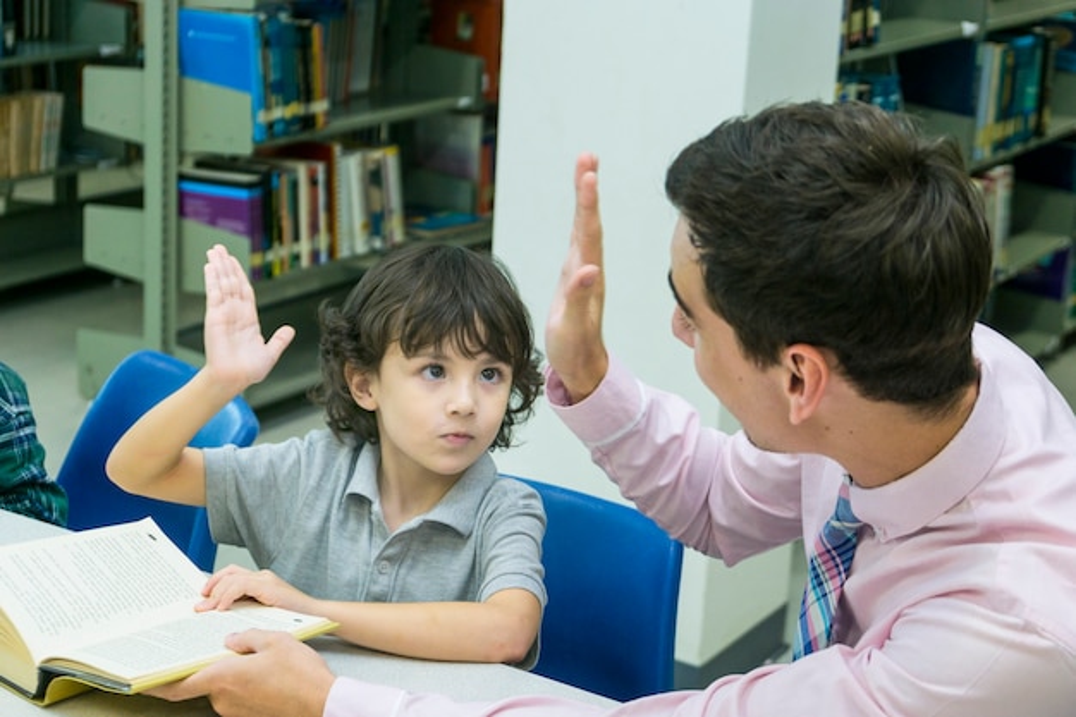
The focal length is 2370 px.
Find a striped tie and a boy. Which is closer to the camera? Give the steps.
Striped tie: at (827, 576), depth ≈ 182.7 cm
Boy: at (375, 465), depth ≈ 208.8 cm
Depths: 182.7 < 208.8
Closer to the camera: striped tie
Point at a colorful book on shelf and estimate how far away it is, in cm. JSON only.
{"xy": [226, 57], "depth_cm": 396.8}
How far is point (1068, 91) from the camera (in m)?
4.964
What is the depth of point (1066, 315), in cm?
501.2
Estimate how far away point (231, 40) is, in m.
3.964
